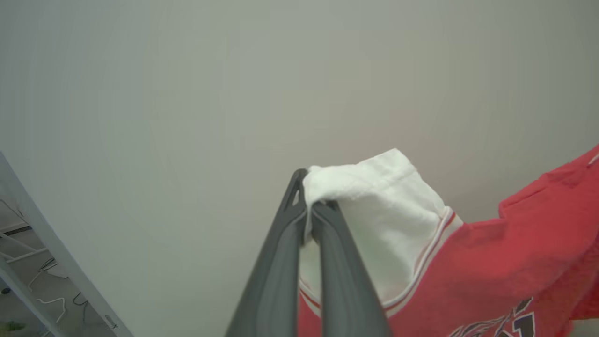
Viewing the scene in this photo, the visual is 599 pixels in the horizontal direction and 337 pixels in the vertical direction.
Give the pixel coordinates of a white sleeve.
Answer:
(375, 206)

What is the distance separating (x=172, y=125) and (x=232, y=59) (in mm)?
132

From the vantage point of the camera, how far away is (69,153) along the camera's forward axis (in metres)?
0.33

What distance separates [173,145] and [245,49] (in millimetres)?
178

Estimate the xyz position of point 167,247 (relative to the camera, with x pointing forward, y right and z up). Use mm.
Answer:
(377, -222, -148)

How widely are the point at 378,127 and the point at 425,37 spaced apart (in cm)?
15.5

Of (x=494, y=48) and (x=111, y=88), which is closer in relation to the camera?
(x=111, y=88)

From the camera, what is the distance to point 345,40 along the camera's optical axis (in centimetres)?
34.2

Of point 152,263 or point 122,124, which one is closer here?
point 122,124

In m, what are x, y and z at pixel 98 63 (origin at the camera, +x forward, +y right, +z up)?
(0.306, -0.280, 0.134)

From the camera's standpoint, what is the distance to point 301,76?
0.34 m

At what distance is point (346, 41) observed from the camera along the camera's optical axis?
342 millimetres

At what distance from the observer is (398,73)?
36.0cm

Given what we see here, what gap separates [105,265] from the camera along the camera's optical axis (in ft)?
1.24

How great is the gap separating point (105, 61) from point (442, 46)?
500mm

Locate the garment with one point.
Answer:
(505, 261)

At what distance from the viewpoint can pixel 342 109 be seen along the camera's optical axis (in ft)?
1.19

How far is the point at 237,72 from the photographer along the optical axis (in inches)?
13.11
